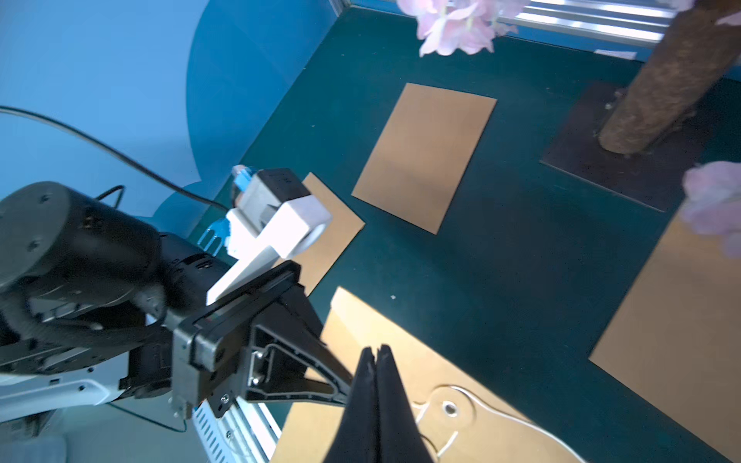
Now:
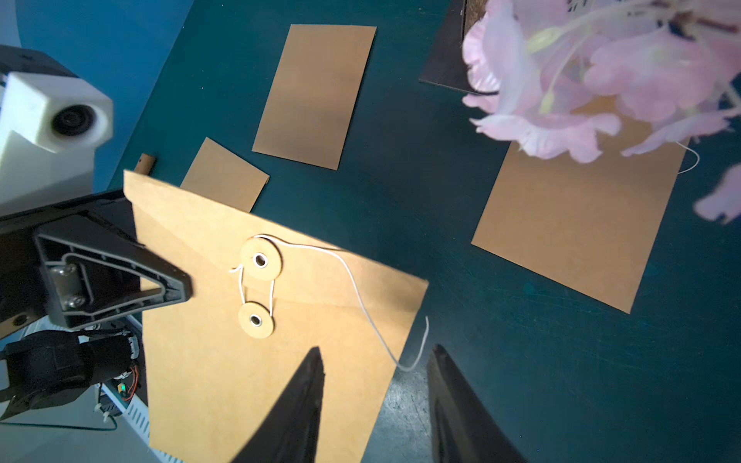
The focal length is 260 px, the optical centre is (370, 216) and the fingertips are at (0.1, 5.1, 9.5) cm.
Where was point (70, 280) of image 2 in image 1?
[260, 361]
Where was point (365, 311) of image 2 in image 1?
out of view
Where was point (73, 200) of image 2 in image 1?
[261, 278]
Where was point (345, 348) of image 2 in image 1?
out of view
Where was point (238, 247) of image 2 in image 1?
[426, 386]
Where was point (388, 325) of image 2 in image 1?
out of view
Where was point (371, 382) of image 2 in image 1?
out of view
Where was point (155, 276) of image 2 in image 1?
[333, 378]
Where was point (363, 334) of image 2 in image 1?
out of view
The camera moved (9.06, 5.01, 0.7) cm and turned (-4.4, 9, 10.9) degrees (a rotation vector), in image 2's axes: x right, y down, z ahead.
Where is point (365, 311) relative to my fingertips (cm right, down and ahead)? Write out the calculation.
Same point in image 1: out of view, so can't triangulate
Estimated depth ≈ 13.2 cm
Right of the camera ≈ -0.3 cm
Down from the camera ≈ 4.5 cm
From the fingertips = (right, down, depth) − fingertips = (-0.3, 4.5, 13.2) − (0.1, 5.1, 9.5) = (-0.4, -0.6, 3.7) cm
Would closing now pinch that exact spot? no
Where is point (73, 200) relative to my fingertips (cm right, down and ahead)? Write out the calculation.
Same point in image 1: (261, 278)
Lens distortion: small
With the camera's turn undone = (261, 278) rotated by (4.4, -9, -10.9) degrees = (225, 286)
Parallax in x = 225 − 73 = 152 px
Pixels from centre = 225 − 370 = -145 px
Depth = (focal length × move right − pixels from centre × move ahead) / parallax = (260 × 9.06 − (-145) × 0.7) / 152 = (2355.6 − (-101.5)) / 152 = 2457.1 / 152 = 16.2 cm
Right of the camera = (x − centre x) × depth / focal length = (73 − 370) × 16.2 / 260 = -18.5 cm
Down from the camera = (y − centre y) × depth / focal length = (200 − 216) × 16.2 / 260 = -1.0 cm
From the fingertips = (right, down, depth) − fingertips = (-18.5, -1.0, 16.2) − (0.1, 5.1, 9.5) = (-18.6, -6.1, 6.7) cm
Would closing now pinch that exact spot? no
